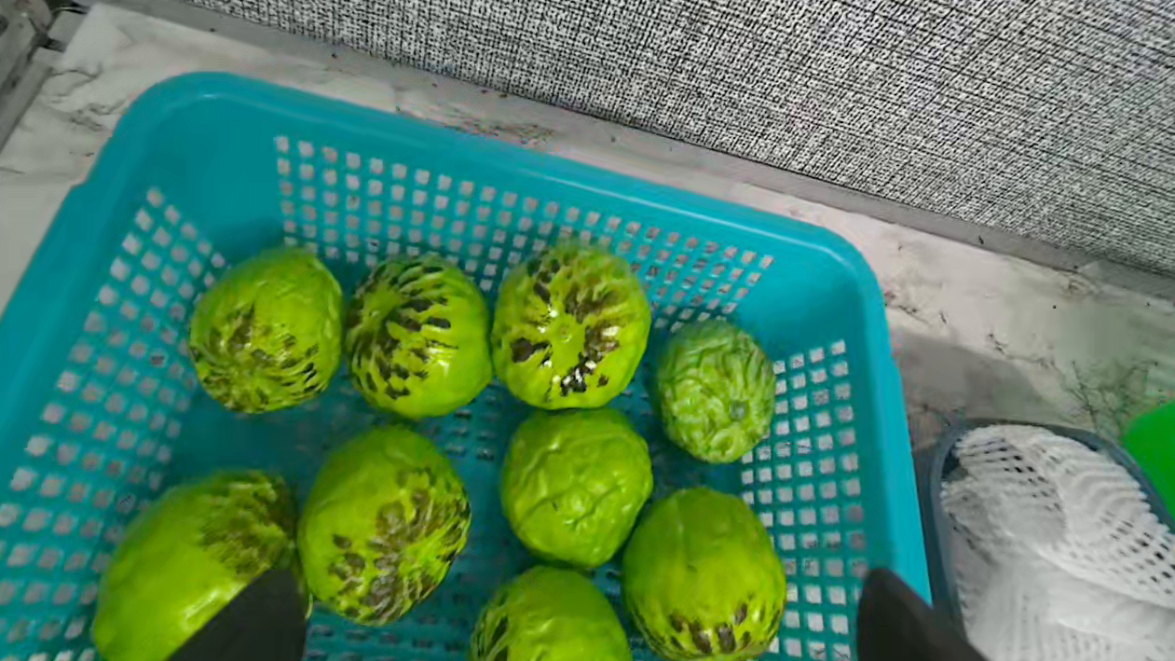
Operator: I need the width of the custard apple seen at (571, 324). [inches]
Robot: 2.8 inches
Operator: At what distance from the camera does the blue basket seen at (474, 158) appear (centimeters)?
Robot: 28.7 centimeters
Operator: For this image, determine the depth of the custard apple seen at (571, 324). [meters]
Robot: 0.277 meters
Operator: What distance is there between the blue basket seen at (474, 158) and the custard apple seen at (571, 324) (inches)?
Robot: 3.3 inches
